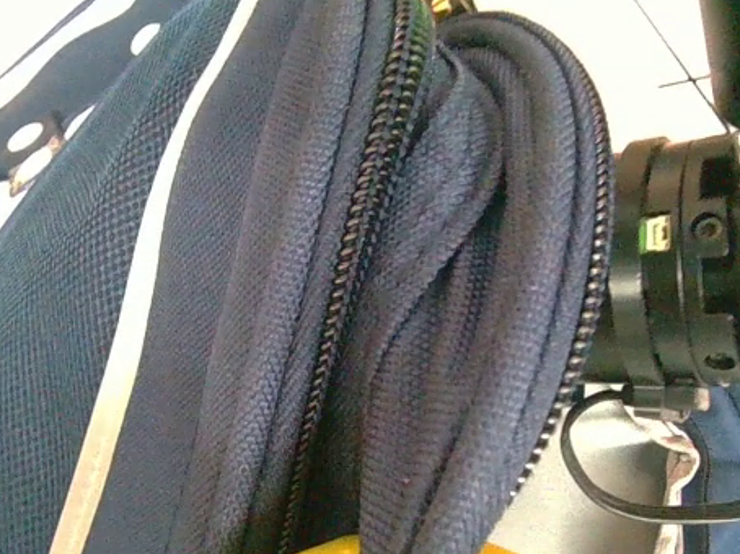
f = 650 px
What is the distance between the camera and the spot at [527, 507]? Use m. 0.315 m.
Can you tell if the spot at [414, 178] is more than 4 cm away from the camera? Yes.
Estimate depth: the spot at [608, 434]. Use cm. 33.3 cm.
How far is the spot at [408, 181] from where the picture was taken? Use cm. 9.0 cm.
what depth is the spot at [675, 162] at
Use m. 0.136 m.
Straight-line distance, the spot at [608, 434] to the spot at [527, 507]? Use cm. 6.0 cm.
